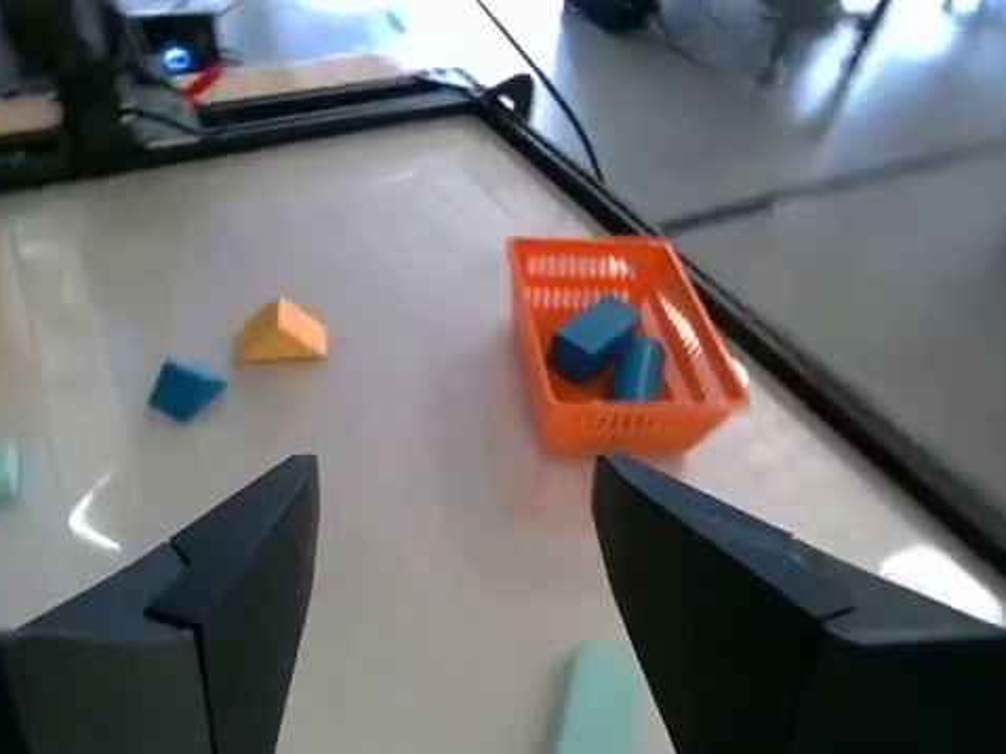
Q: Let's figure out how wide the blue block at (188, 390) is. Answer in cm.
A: 3.5 cm
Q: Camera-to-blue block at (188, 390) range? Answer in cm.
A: 40.0 cm
